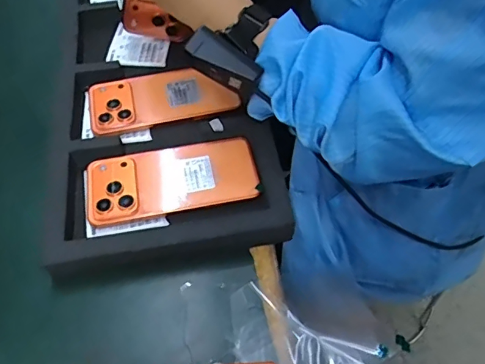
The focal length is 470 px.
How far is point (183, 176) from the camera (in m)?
0.450
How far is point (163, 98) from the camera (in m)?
0.509
